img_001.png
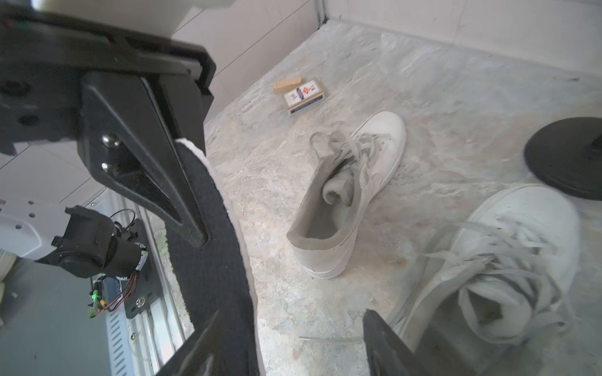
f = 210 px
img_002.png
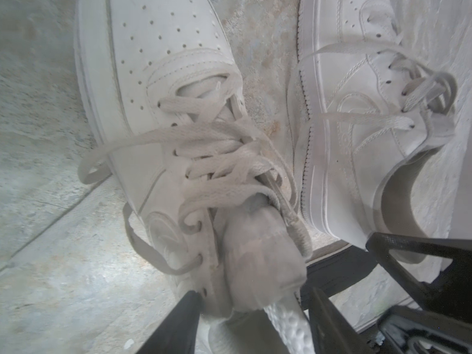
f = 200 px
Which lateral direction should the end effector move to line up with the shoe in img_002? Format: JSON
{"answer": "right"}
